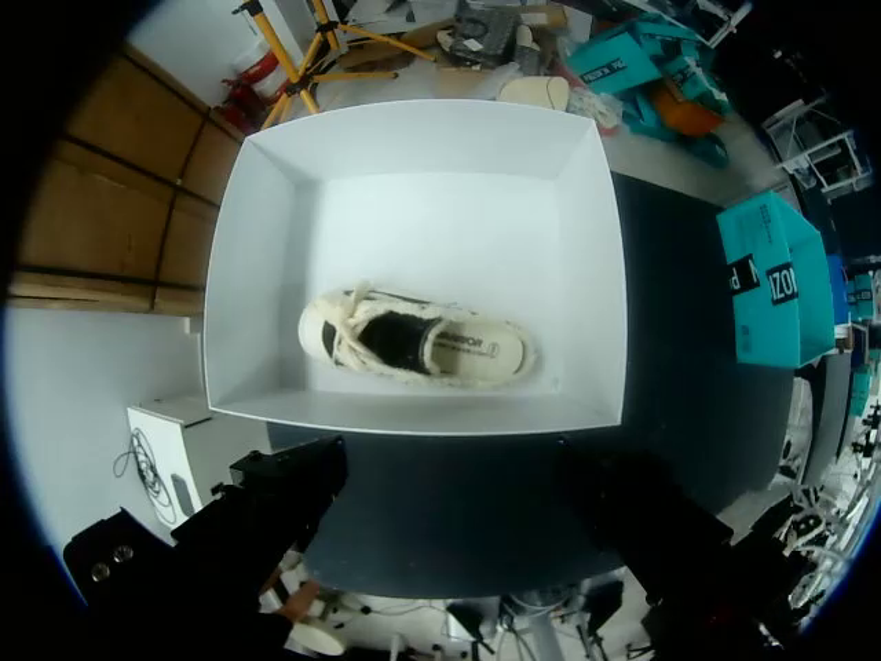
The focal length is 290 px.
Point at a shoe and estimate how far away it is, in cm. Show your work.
Position in the image: (362, 329)
Endpoints: (406, 382), (426, 302)
Span in the image = √((426 − 406)² + (382 − 302)²) = 82 px
Actual span ≈ 7.6 cm
Depth = focal length × actual span / span in the image = 290 × 7.6 / 82 = 26.9 cm
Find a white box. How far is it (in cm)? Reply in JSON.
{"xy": [475, 205], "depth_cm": 34.3}
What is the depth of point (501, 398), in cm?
33.5
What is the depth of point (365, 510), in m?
0.346
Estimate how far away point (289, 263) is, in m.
0.344
